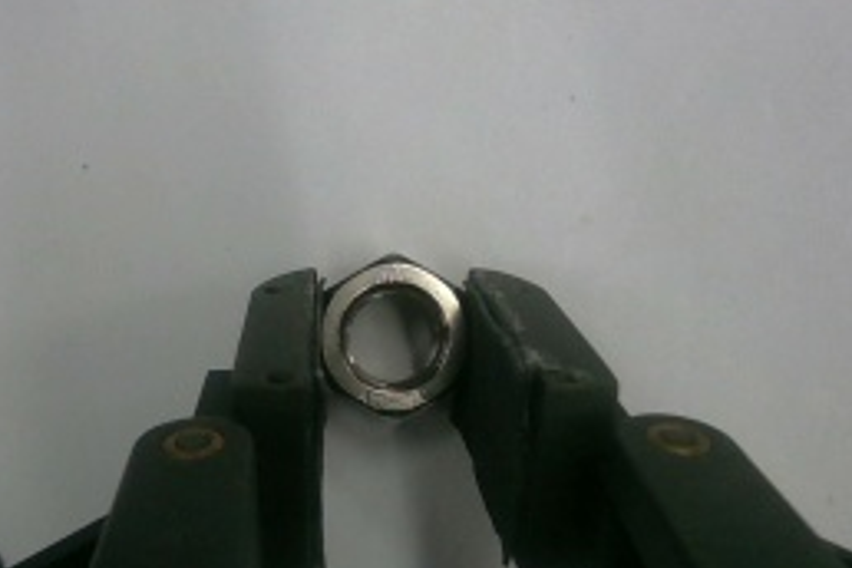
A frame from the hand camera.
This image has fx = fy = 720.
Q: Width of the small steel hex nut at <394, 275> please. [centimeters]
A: 1.9 cm
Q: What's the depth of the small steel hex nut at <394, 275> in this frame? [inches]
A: 3.6 in
